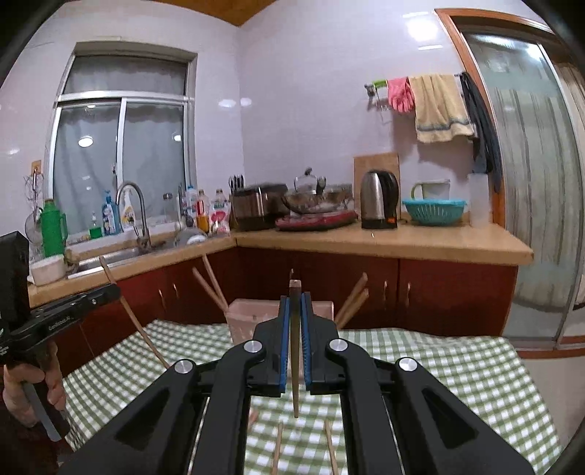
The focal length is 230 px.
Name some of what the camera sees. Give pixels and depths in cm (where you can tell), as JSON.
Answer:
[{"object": "sink", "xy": [106, 257]}, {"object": "wood-framed glass door", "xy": [529, 182]}, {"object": "pink utensil basket", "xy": [243, 318], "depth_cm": 35.5}, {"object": "towel rail", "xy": [457, 75]}, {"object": "sliding window", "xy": [121, 160]}, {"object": "L-shaped tan countertop", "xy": [420, 237]}]

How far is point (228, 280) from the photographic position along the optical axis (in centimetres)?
100.4

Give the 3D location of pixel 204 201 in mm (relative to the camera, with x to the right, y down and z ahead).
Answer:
(-547, -276, 1289)

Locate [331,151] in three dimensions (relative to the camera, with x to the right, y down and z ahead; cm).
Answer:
(22.3, -56.0, 123.6)

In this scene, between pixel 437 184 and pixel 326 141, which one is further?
pixel 326 141

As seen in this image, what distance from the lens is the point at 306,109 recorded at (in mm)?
1264

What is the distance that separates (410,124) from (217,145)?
52.51 inches

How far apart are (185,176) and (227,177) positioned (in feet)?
1.06

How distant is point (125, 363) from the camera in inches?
15.13

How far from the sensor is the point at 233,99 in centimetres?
157.2

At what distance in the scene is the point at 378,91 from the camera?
3.064 ft

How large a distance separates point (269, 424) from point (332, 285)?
53.0 centimetres

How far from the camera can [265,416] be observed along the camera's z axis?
286 mm

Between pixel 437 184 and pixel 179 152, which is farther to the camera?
pixel 179 152

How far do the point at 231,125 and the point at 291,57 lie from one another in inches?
29.08

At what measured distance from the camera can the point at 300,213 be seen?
3.353 feet

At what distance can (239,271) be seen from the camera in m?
1.05

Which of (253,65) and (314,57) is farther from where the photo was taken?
(253,65)
